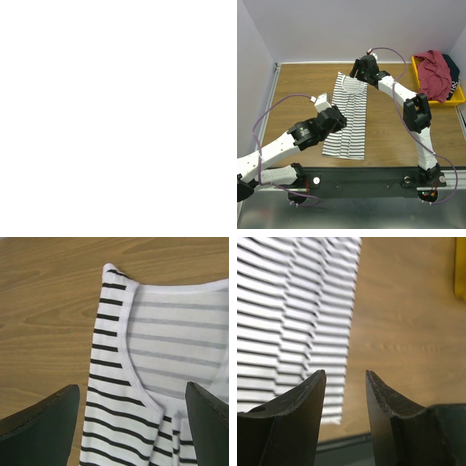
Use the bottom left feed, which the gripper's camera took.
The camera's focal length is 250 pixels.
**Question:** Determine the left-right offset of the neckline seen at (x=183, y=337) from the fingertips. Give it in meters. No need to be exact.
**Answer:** Approximately 0.05 m right.

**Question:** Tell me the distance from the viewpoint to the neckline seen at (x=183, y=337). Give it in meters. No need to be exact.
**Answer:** Estimated at 0.25 m.

